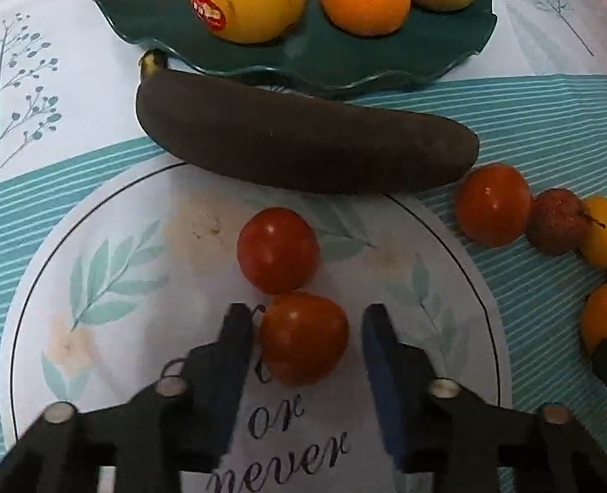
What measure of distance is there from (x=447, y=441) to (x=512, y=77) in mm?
211

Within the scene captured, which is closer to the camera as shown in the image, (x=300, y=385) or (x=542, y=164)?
(x=300, y=385)

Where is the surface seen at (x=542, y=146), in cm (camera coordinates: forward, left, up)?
(17.7, -13.3, 5.3)

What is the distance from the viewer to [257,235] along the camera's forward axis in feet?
0.390

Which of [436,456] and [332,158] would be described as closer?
[436,456]

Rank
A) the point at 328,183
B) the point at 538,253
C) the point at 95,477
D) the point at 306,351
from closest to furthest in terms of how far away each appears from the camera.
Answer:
the point at 95,477
the point at 306,351
the point at 328,183
the point at 538,253

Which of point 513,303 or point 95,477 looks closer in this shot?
point 95,477

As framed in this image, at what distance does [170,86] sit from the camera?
4.94 inches

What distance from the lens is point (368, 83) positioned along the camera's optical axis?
0.139 meters

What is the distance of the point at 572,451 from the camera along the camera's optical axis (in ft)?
0.176

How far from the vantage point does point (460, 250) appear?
5.94 inches

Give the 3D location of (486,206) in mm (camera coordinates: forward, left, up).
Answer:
(132, -69, 14)

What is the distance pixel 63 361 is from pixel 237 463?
0.236 ft

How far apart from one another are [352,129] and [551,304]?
0.123 metres

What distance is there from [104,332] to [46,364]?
0.094 feet

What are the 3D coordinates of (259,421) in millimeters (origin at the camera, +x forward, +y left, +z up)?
(122, 15, -60)

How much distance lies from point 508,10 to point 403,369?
0.275m

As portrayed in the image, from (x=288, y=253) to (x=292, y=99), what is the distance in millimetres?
54

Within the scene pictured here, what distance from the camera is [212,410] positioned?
0.075 m

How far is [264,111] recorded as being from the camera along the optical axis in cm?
12.3

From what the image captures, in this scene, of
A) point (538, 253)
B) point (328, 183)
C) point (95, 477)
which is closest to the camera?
point (95, 477)

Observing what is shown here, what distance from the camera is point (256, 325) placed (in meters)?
0.131

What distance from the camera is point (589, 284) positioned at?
6.19 inches
